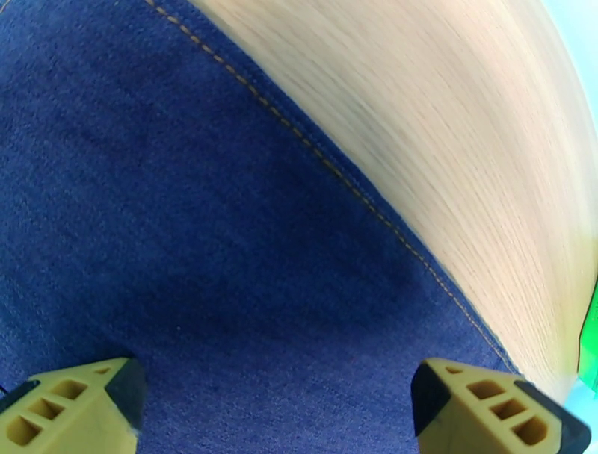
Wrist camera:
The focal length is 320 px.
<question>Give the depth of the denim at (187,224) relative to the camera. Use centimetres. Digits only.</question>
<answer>9.2</answer>
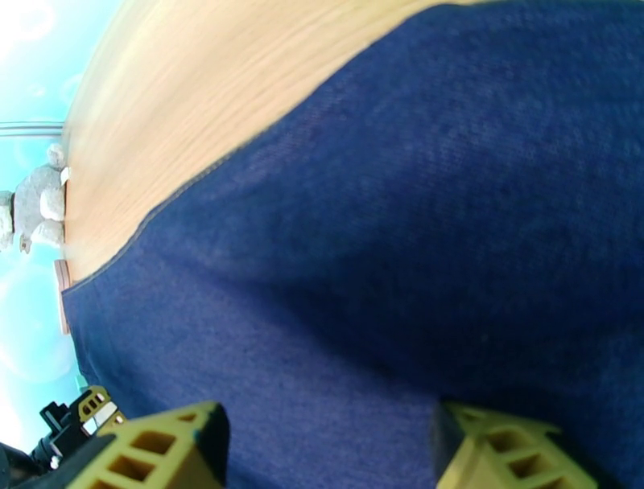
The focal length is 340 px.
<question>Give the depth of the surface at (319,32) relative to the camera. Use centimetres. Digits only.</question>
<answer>11.0</answer>
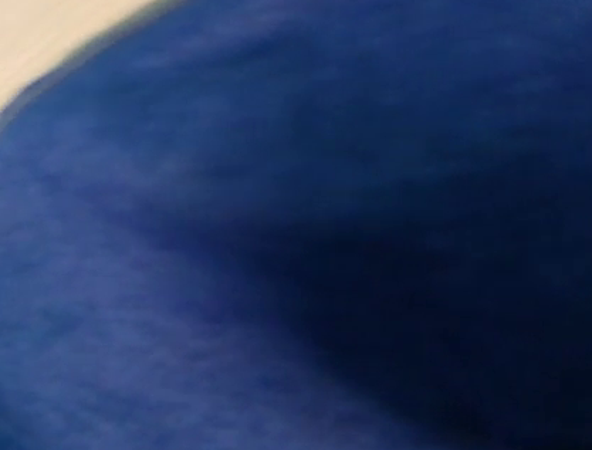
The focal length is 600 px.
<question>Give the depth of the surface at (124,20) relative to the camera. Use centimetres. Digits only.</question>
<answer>15.0</answer>
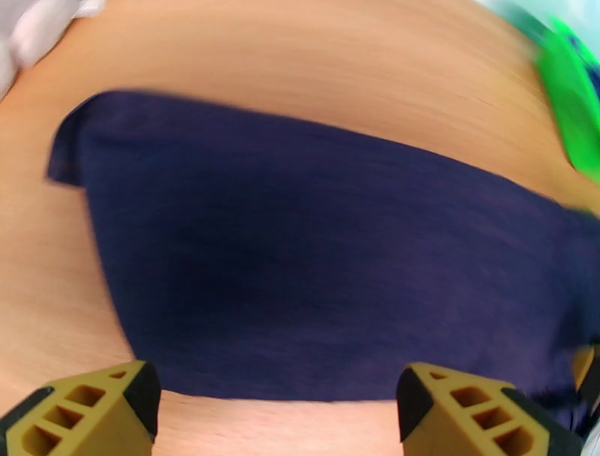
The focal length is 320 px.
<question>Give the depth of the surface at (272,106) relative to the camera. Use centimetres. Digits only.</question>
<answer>20.6</answer>
